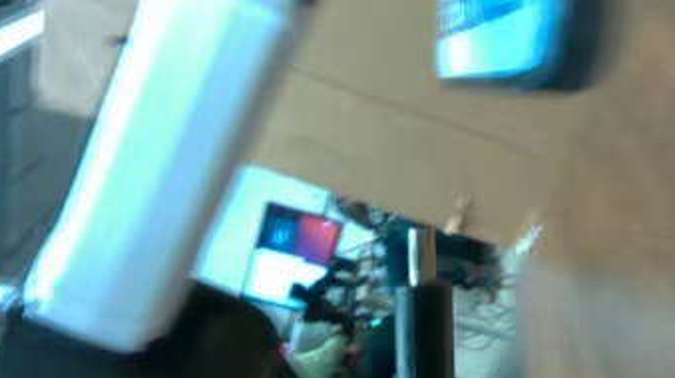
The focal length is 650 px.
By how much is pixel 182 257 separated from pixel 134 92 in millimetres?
76

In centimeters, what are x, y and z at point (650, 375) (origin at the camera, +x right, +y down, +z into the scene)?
(23.7, 14.2, 45.8)

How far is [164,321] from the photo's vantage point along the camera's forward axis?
318 mm

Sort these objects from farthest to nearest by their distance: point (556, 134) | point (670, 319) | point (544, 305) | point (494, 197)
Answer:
point (494, 197), point (556, 134), point (544, 305), point (670, 319)

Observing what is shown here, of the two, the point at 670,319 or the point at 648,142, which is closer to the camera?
the point at 670,319

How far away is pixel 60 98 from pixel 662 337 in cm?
78.9

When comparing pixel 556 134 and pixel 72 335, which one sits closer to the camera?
pixel 72 335

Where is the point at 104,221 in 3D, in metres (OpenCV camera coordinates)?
(-0.095, 0.014, 0.288)

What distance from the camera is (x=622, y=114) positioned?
2.066 ft

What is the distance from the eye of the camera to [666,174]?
1.687 ft

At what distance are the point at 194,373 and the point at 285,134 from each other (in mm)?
624

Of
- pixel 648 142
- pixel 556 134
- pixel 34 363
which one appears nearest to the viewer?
pixel 34 363

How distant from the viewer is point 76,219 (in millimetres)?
295

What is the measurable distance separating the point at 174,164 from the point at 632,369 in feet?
1.298

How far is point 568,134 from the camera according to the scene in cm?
77.0

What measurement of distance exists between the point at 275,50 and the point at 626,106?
486 mm

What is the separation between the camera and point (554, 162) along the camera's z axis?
0.797 m

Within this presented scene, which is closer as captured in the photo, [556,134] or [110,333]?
[110,333]

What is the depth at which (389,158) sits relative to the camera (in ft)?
2.909

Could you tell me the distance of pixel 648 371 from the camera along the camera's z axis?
0.463 meters

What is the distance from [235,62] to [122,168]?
0.211 feet

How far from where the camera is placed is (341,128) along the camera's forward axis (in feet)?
2.911

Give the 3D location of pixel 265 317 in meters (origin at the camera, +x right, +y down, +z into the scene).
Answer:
(-0.040, 0.074, 0.385)
